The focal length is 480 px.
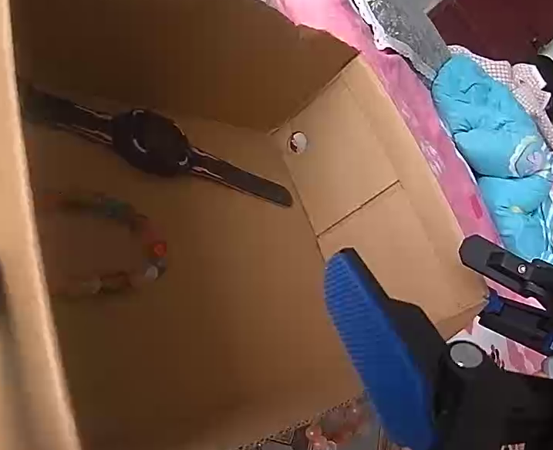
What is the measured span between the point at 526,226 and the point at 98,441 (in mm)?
871

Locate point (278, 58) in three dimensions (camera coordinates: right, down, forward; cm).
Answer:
(0.4, -11.8, 32.7)

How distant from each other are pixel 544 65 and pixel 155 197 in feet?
5.242

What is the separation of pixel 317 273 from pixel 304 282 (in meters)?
0.020

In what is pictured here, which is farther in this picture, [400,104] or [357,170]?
[400,104]

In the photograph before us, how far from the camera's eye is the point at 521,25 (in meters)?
2.542

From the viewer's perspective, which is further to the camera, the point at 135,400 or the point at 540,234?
the point at 540,234

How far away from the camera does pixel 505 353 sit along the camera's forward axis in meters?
0.546

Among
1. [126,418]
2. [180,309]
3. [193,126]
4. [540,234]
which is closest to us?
[126,418]

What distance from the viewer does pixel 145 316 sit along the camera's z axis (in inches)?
9.51

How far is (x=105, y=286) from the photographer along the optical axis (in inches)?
9.06

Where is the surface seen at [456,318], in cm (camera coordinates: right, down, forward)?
(12.2, 6.5, 29.7)

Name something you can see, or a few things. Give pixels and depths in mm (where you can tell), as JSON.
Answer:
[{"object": "multicoloured bead bracelet", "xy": [123, 248]}, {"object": "black watch", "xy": [155, 143], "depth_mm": 288}]

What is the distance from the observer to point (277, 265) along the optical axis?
337 mm

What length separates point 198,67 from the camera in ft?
0.984

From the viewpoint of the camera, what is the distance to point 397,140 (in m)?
0.352

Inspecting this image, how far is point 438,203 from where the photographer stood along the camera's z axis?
33.4 cm

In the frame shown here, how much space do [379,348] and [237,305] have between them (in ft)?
0.658
